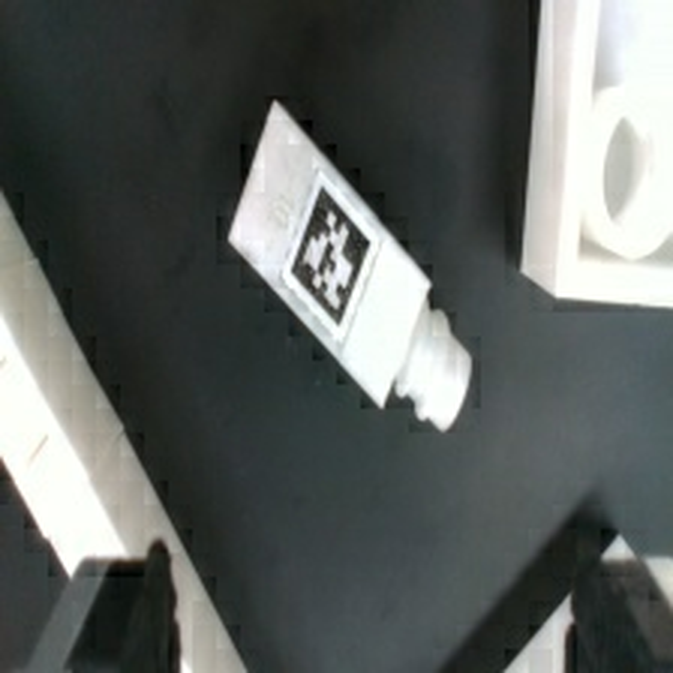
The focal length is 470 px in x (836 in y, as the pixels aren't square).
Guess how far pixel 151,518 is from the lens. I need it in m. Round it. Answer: 0.19 meters
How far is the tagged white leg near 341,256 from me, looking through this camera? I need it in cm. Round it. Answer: 16 centimeters
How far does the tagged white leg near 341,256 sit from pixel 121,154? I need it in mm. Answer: 91 millimeters
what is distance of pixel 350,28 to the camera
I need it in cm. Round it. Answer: 18 centimeters
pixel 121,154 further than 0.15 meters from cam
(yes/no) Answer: Yes
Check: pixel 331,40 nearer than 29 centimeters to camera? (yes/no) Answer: Yes
